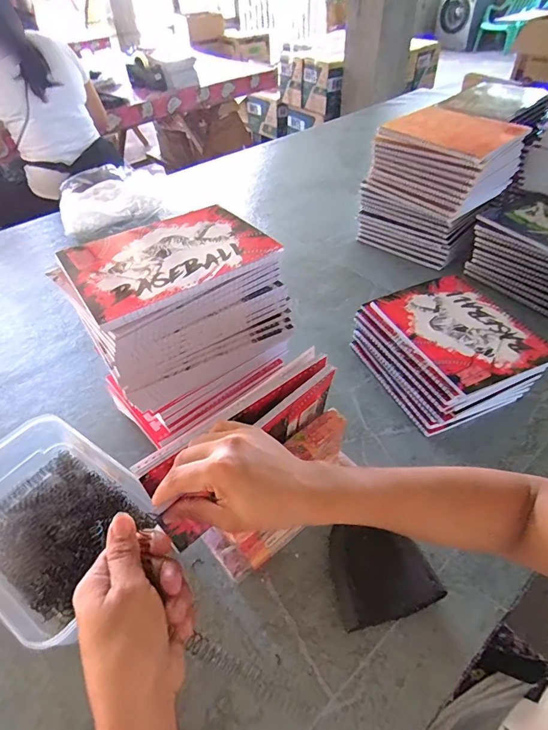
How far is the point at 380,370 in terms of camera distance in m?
0.607

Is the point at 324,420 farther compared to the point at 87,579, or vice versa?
the point at 324,420

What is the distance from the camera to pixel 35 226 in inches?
40.87

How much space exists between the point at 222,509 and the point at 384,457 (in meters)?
0.297

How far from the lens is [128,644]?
9.03 inches

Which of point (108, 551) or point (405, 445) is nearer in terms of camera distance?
point (108, 551)

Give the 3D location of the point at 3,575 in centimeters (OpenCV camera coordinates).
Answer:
(-28.2, 21.9, 42.3)

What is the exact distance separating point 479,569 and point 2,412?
0.645m

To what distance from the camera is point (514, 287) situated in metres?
0.734

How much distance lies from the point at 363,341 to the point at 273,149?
914 millimetres

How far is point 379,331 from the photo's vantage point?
0.571 m

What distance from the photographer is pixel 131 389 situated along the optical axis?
40.2 cm

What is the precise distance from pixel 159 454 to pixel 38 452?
0.933 ft

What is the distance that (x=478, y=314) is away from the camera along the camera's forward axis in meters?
0.561

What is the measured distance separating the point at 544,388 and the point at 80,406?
67.9 centimetres

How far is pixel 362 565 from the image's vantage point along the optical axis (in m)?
0.396

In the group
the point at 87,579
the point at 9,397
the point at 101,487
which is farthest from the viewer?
the point at 9,397

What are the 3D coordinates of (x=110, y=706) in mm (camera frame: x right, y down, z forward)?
(-86, 181, 215)

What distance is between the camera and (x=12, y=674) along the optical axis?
0.379 meters

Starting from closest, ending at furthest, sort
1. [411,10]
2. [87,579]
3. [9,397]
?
[87,579] → [9,397] → [411,10]

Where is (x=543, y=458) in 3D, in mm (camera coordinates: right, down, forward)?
(342, 119, 517)

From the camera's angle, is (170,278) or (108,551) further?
(170,278)

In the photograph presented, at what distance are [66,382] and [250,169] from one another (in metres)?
0.858
